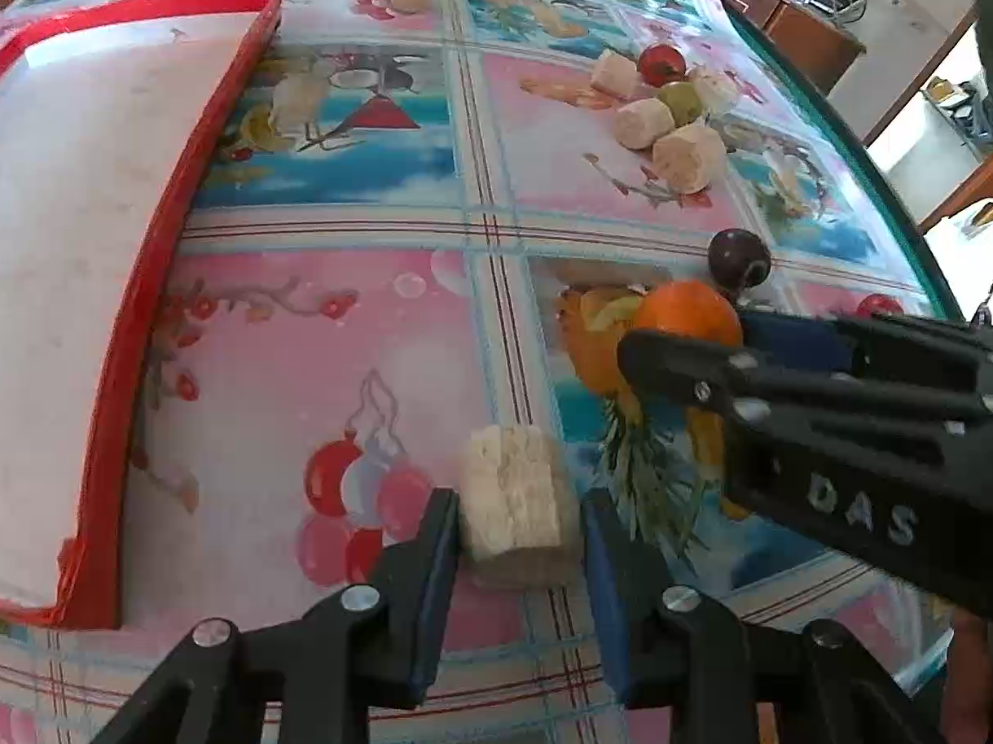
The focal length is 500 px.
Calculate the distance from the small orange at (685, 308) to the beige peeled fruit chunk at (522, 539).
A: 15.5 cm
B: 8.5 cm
B: 8.5 cm
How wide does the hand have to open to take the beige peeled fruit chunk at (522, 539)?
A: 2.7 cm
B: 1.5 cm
A: 2.7 cm
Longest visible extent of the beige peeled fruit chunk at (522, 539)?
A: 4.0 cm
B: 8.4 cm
A: 4.0 cm
